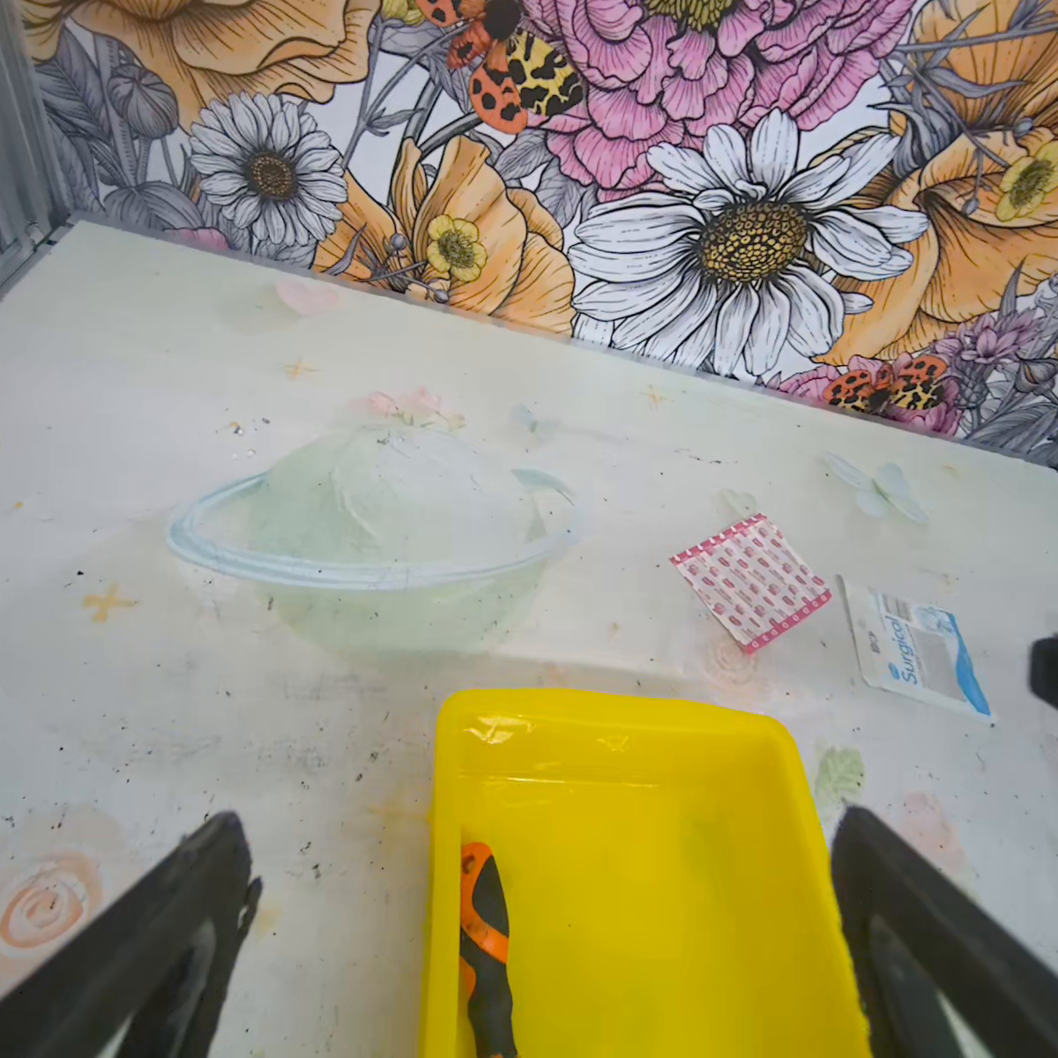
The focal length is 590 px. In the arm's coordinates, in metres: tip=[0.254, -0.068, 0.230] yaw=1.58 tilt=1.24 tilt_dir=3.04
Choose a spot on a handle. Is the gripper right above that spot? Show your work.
Handle: pixel (486, 953)
Going straight down, the gripper lands at: (387, 1018)
Gap right in the picture: about 0.034 m
Gap up in the picture: about 0.018 m
Picture right, in the arm's axes = (cos(yaw), sin(yaw)) = (cos(1.58), sin(1.58)) = (-0.009, 1.000)
Picture up, in the arm's axes = (-sin(yaw), cos(yaw)) = (-1.000, -0.009)
Move = gap right * picture right + gap up * picture up = 0.034 * (-0.009, 1.000) + 0.018 * (-1.000, -0.009) = (-0.018, 0.034) m
Goal = tip + move = (0.254, -0.068) + (-0.018, 0.034) = (0.236, -0.034) m
Distance to move = sqrt((-0.018)^2 + 0.034^2) = 0.038 m
Lined up (within 0.02 m)? 0.038 >= 0.02, so no
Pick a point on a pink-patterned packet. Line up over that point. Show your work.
Pink-patterned packet: pixel (749, 577)
Going straight down, the gripper lands at: (387, 1018)
Gap right in the picture: about 0.238 m
Gap up in the picture: about 0.258 m
Picture right, in the arm's axes = (cos(yaw), sin(yaw)) = (cos(1.58), sin(1.58)) = (-0.009, 1.000)
Picture up, in the arm's axes = (-sin(yaw), cos(yaw)) = (-1.000, -0.009)
Move = gap right * picture right + gap up * picture up = 0.238 * (-0.009, 1.000) + 0.258 * (-1.000, -0.009) = (-0.260, 0.236) m
Goal = tip + move = (0.254, -0.068) + (-0.260, 0.236) = (-0.006, 0.168) m
Distance to move = sqrt((-0.260)^2 + 0.236^2) = 0.351 m
Lined up before moving (within 0.02 m)? 0.351 >= 0.02, so no
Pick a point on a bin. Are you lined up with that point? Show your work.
Bin: pixel (634, 870)
Going straight down, the gripper lands at: (387, 1018)
Gap right in the picture: about 0.115 m
Gap up in the picture: about 0.056 m
Picture right, in the arm's axes = (cos(yaw), sin(yaw)) = (cos(1.58), sin(1.58)) = (-0.009, 1.000)
Picture up, in the arm's axes = (-sin(yaw), cos(yaw)) = (-1.000, -0.009)
Move = gap right * picture right + gap up * picture up = 0.115 * (-0.009, 1.000) + 0.056 * (-1.000, -0.009) = (-0.057, 0.114) m
Goal = tip + move = (0.254, -0.068) + (-0.057, 0.114) = (0.197, 0.046) m
Distance to move = sqrt((-0.057)^2 + 0.114^2) = 0.127 m
Lined up (within 0.02 m)? 0.127 >= 0.02, so no
